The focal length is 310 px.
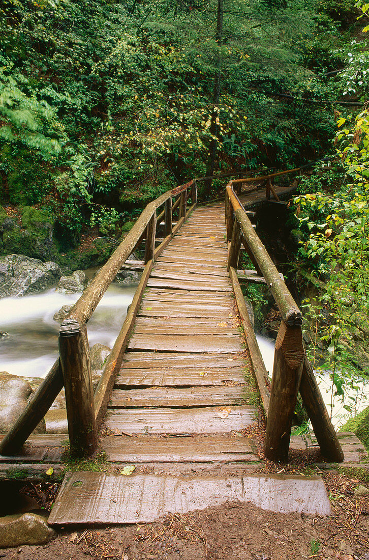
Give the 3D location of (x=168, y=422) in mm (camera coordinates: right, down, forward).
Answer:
(-125, 1114, 2404)

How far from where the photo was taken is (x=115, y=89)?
1058cm

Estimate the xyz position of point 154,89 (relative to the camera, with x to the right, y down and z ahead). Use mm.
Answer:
(-1035, -6605, 10711)

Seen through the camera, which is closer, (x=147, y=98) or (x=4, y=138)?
(x=4, y=138)

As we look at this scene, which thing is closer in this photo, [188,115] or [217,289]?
[217,289]

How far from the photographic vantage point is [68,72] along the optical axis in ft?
35.9

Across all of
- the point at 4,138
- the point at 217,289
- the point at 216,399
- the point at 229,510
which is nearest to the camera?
the point at 229,510

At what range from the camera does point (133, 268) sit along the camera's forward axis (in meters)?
5.07

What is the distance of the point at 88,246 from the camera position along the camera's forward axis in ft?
36.8

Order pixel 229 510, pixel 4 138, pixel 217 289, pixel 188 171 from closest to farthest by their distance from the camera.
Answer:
pixel 229 510, pixel 217 289, pixel 4 138, pixel 188 171

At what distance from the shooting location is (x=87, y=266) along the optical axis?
35.8 ft

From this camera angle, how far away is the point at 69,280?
9.95 metres

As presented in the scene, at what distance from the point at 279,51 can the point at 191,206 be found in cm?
539

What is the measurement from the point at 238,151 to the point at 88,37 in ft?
24.2

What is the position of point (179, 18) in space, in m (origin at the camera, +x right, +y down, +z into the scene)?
(-0.15, -8.35, 9.85)

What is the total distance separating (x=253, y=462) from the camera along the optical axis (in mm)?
1964

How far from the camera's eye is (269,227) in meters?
13.8

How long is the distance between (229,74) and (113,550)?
13.7 m

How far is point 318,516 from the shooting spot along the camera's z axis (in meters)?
1.66

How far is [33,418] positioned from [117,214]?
10.4 m

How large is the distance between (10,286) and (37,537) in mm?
8721

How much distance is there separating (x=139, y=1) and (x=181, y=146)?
634cm

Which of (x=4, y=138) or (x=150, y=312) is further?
(x=4, y=138)
